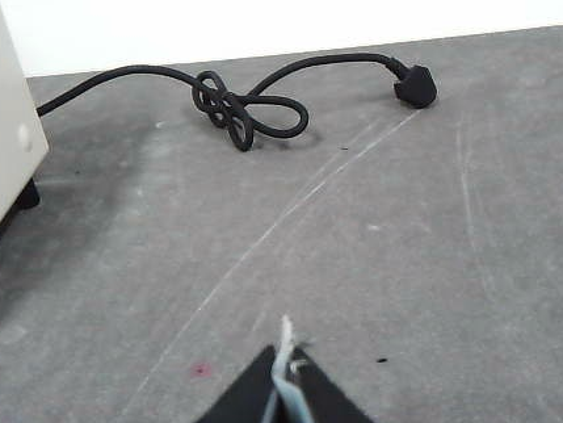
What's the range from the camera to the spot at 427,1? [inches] around 27.4 inches
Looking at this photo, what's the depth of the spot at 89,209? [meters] around 0.438 meters
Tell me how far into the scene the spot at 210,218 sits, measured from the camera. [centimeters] around 41.2 centimeters
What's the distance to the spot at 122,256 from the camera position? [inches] around 15.0 inches
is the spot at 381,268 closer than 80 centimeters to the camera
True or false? true
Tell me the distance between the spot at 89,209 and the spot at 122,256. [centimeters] around 7.7 centimeters
